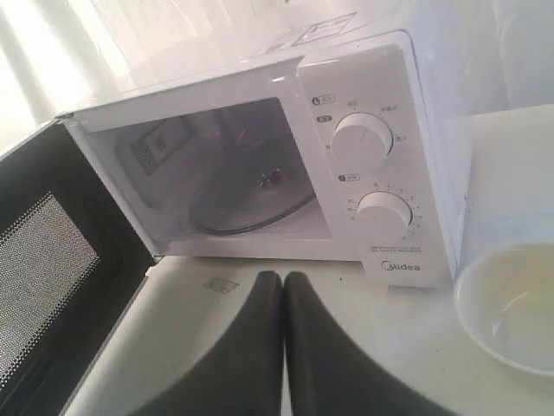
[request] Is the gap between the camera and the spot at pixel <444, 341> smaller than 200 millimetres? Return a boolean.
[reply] false
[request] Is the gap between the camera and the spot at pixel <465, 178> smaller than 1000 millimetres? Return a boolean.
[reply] true
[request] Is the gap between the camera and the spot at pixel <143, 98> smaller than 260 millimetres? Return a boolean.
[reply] false
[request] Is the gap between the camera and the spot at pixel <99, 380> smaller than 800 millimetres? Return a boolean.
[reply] true
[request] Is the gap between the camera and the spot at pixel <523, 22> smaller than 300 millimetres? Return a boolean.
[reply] false
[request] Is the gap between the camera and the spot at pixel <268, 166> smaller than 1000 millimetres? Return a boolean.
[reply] true
